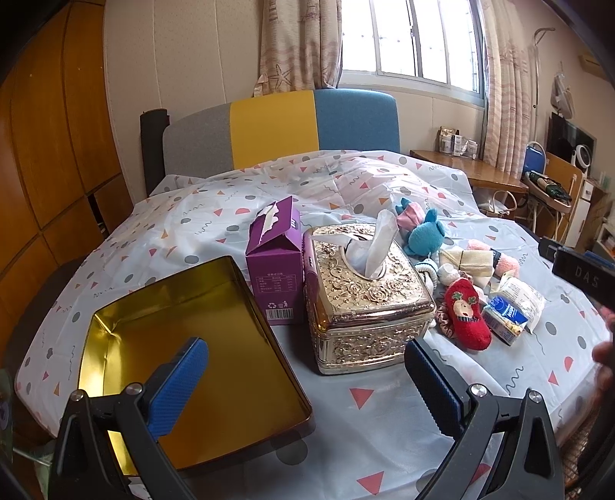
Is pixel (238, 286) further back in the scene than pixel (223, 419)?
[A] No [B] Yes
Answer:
B
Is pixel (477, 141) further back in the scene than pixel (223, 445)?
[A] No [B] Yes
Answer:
B
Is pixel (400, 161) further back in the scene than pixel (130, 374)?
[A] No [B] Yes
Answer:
B
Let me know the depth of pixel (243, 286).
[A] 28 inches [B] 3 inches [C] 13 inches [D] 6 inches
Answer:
C
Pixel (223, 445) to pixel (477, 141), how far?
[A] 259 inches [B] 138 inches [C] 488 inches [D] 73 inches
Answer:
D
